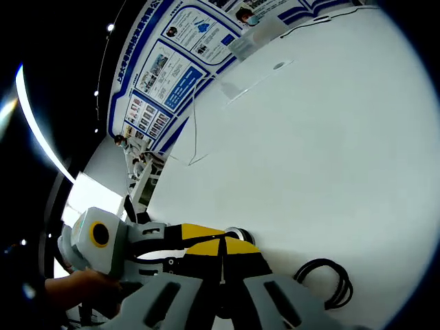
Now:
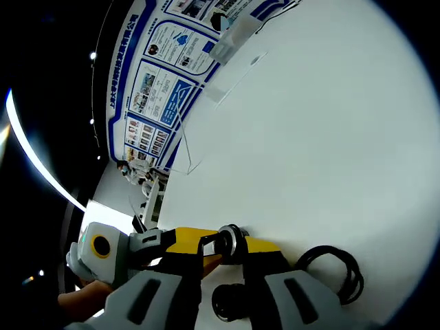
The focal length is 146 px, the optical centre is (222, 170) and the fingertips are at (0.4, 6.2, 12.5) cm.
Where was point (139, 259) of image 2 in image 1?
[137, 250]
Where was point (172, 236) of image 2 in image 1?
[177, 231]
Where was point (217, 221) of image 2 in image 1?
[217, 219]
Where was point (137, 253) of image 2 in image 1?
[136, 244]
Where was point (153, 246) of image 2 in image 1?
[155, 239]
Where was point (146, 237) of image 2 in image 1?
[147, 229]
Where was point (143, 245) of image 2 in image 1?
[143, 237]
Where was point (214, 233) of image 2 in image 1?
[221, 233]
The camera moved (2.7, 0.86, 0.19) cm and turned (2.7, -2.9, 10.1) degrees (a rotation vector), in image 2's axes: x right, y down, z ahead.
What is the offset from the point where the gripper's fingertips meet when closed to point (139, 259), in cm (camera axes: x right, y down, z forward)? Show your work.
Match in image 1: (137, 250)
Lens distortion: too large to triangulate
Depth ≈ 13.9 cm
Right of the camera ≈ -10.7 cm
Down from the camera ≈ 11.5 cm
Offset = (right, down, depth) - fingertips = (-10.7, 11.5, 13.9) - (0.4, 6.2, 12.5) = (-11.1, 5.3, 1.4) cm
Would closing now pinch that exact spot? no
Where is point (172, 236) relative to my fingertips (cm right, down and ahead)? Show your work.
Match in image 1: (177, 231)
Lens distortion: too large to triangulate
Depth ≈ 14.5 cm
Right of the camera ≈ -5.7 cm
Down from the camera ≈ 7.4 cm
Offset = (right, down, depth) - fingertips = (-5.7, 7.4, 14.5) - (0.4, 6.2, 12.5) = (-6.1, 1.2, 2.0) cm
Would closing now pinch that exact spot? no
